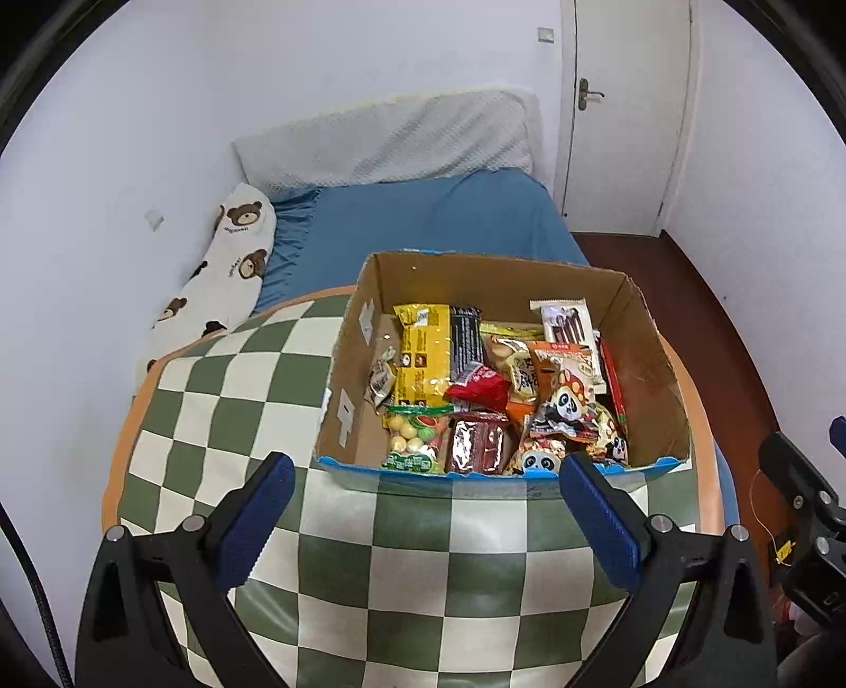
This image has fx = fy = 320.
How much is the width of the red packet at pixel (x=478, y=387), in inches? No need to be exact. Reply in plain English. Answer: Side to side, the width of the red packet at pixel (x=478, y=387) is about 2 in.
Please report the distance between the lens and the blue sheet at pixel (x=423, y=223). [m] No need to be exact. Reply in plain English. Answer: Seen from the camera, the blue sheet at pixel (x=423, y=223) lies at a depth of 1.20 m.
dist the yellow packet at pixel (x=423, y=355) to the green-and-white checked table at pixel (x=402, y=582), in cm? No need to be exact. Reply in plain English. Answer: The Euclidean distance from the yellow packet at pixel (x=423, y=355) to the green-and-white checked table at pixel (x=402, y=582) measures 25 cm.
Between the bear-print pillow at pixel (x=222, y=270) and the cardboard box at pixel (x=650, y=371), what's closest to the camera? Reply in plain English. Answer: Of the bear-print pillow at pixel (x=222, y=270) and the cardboard box at pixel (x=650, y=371), the shallower in depth is the cardboard box.
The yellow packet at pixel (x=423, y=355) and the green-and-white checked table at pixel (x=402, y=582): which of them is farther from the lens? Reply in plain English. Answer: Between the yellow packet at pixel (x=423, y=355) and the green-and-white checked table at pixel (x=402, y=582), the one lying at greater depth is the yellow packet.
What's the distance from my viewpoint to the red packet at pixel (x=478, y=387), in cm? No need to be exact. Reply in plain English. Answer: The camera sees the red packet at pixel (x=478, y=387) at a depth of 31 cm.
